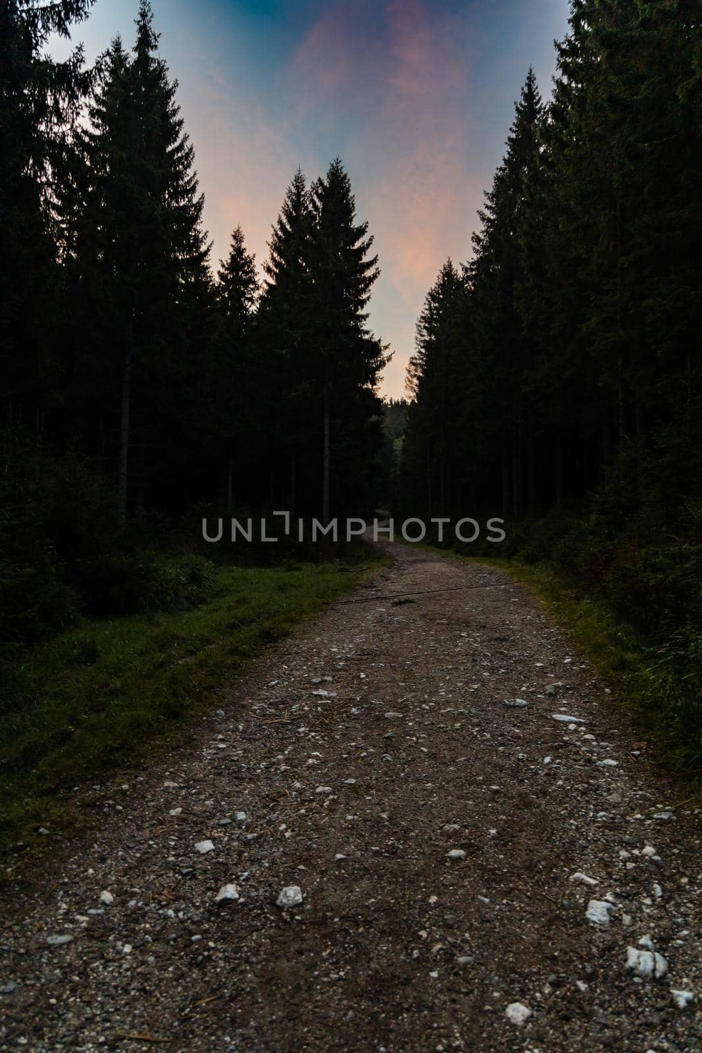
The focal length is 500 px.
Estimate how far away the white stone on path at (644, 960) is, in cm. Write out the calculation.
Edge pixels: (626, 960), (668, 968)
True size: about 22.3 cm
Apparent size = sqrt((668 - 626)^2 + (968 - 960)^2) = 43 px
Depth = focal length * true size / apparent size = 500 * 22.3 / 43 = 259.3 cm
